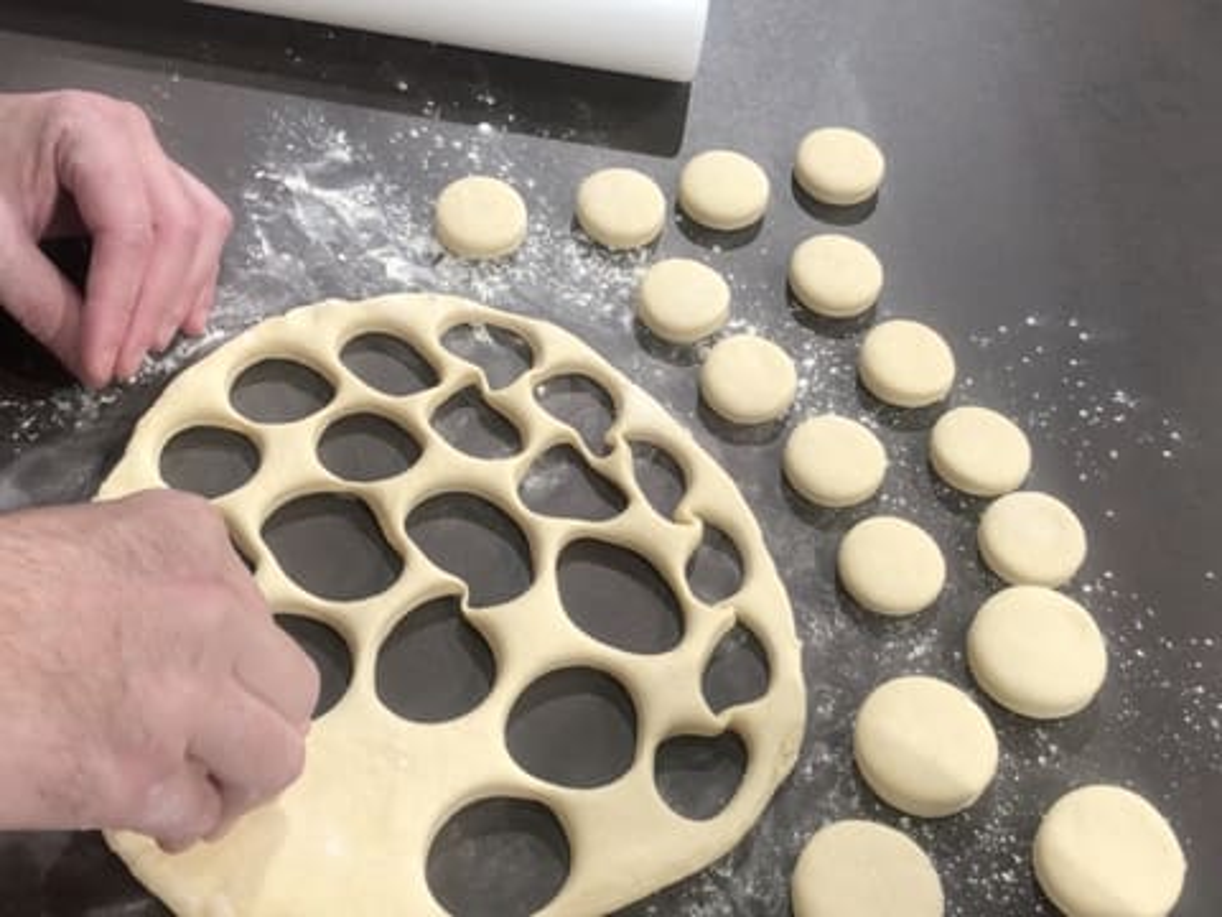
Looking at the picture, what's the actual width of the cut dough round at (925,747)? (Unit: m)
0.068m
How wide must the gripper open to fit around the dough at (1037,653)? (Unit: m)
0.069m
camera to the dough at (1037,653) distance pls
(Unit: m)
1.051m
dist the cut dough round at (925,747) to the dough at (1037,653)? (Unit: m)
0.081m
